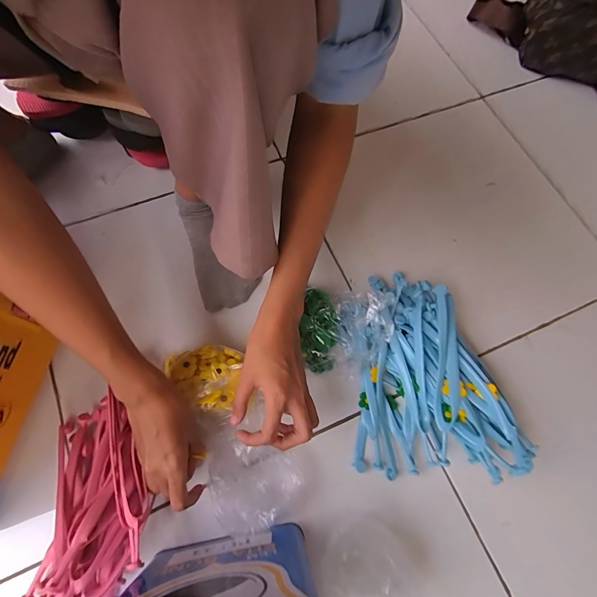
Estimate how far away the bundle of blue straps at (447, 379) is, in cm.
41.9
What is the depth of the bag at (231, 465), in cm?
38.8
